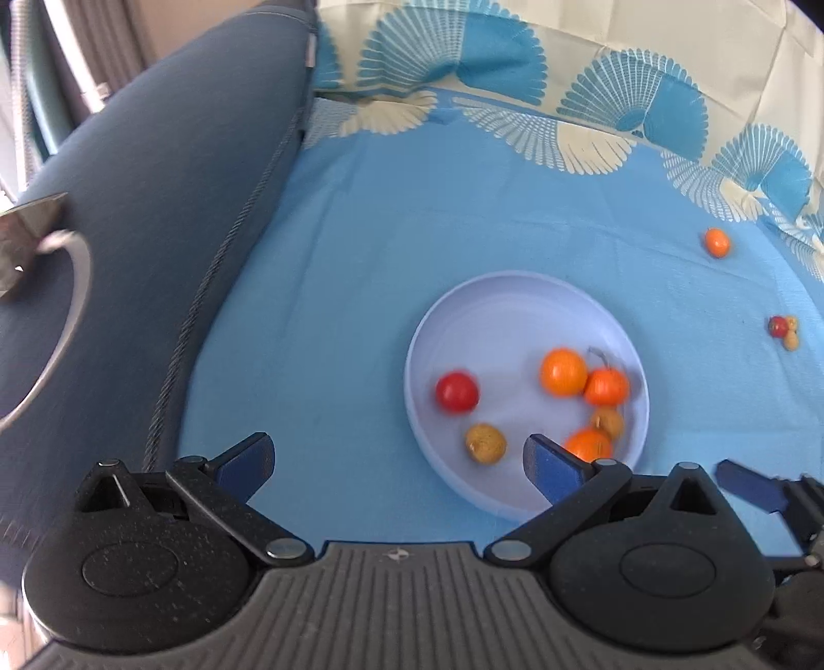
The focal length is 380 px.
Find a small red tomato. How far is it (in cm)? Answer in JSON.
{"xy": [456, 391], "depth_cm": 25.7}
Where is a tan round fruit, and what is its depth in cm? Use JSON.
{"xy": [484, 442], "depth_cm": 24.7}
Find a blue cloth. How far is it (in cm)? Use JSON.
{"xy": [379, 224], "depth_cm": 35.4}
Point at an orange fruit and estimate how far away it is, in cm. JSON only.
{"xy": [562, 368], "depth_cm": 26.0}
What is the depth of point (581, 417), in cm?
26.8
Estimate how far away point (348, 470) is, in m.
0.252
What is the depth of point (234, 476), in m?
0.100
